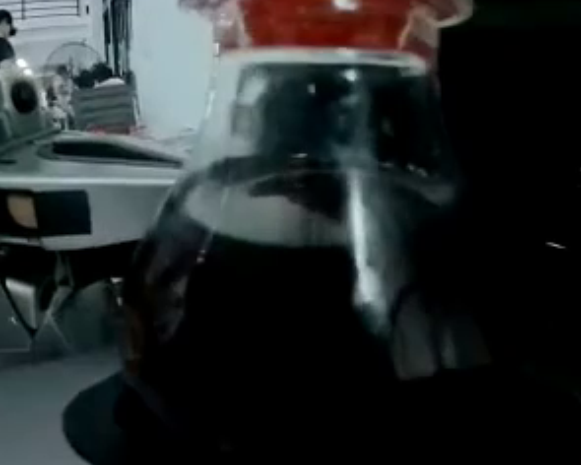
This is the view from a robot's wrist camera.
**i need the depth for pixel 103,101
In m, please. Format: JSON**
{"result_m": 1.92}

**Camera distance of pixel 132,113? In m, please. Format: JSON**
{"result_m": 2.06}

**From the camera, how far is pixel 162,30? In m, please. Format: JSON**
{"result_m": 1.97}

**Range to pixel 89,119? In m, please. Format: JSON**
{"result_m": 1.88}

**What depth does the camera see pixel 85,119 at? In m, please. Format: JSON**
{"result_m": 1.86}

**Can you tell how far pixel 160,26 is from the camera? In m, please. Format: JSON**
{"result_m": 1.97}

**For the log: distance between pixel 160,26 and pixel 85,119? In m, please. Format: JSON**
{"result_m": 0.95}

